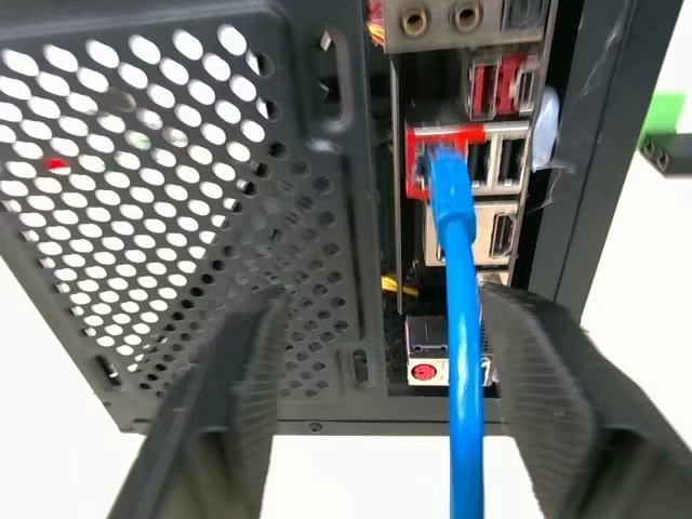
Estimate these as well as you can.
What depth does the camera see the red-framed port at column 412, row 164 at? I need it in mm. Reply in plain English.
Seen from the camera, the red-framed port at column 412, row 164 lies at a depth of 123 millimeters.
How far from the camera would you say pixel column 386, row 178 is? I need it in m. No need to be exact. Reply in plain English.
The camera sees pixel column 386, row 178 at a depth of 0.13 meters.
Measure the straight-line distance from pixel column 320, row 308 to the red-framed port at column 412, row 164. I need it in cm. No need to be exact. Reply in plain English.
Measured in 3D, the distance from pixel column 320, row 308 to the red-framed port at column 412, row 164 is 6 centimeters.
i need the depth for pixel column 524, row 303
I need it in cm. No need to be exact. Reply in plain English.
The estimated depth of pixel column 524, row 303 from the camera is 8 centimeters.
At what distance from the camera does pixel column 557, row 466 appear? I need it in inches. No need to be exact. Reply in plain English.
The camera is separated from pixel column 557, row 466 by 3 inches.
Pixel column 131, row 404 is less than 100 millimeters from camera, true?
No.
